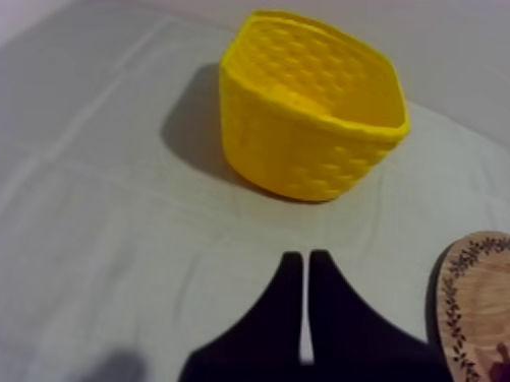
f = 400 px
With the gripper opened to 400 mm, will the yellow basket at (316,120) fit between the fingers? Write 1 for yes and 0 for no.
1

I'd like the distance from the camera to the yellow basket at (316,120). [millimeters] No need to be exact. Tell me briefly.
I'd say 327 mm.

How long would a straight line from the yellow basket at (316,120) to the round wooden board at (508,295) be, in millimeters? No need to be exact. Tell me briefly.
Around 317 mm, point to point.

